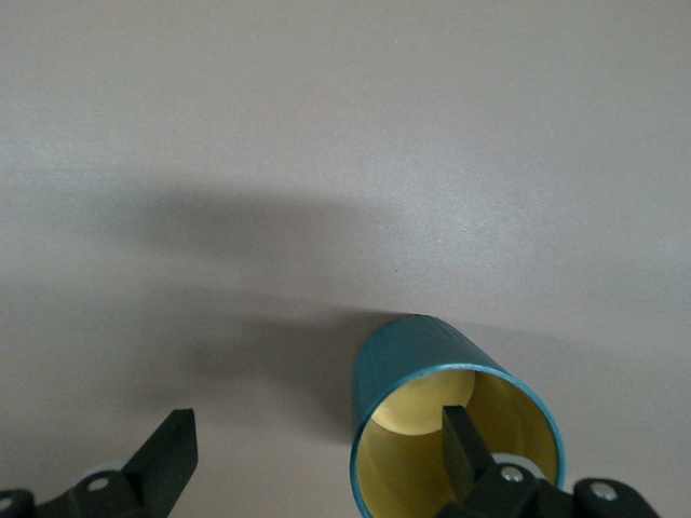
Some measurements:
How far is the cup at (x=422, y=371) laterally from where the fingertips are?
right: 4.0 cm
